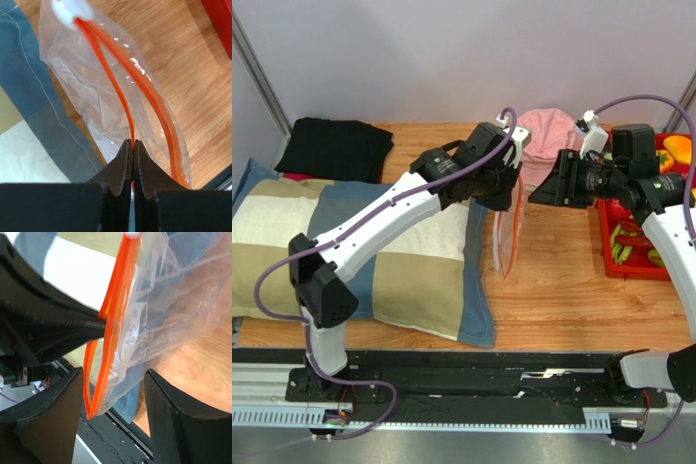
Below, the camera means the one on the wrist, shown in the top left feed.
Q1. Looking at this photo, what's the depth of the surface at 38,51? A rough figure will do. Write numbers in words.
A1. Twenty-nine centimetres.

Q2. does the surface at 2,151 sit further than 10 centimetres away from the lens
(yes/no)
A2. Yes.

Q3. Out of the surface at 193,154 and the surface at 32,33, which is closer in?
A3. The surface at 32,33.

Q4. So how far away from us is the surface at 10,160 in this picture? A rough figure will do. Write numbers in words.
A4. Twenty-three centimetres.

Q5. What's the range from the camera to the surface at 212,41? A rough figure will do. Write numbers in words.
A5. Thirty-nine centimetres.

Q6. what is distance of the surface at 194,52 to the camera
A rough figure will do. Write numbers in words.
A6. Thirty-nine centimetres.

Q7. What is the distance between the surface at 194,52 and the surface at 10,160, measured point to point? A rough figure will do. Write numbers in words.
A7. Thirty-five centimetres.

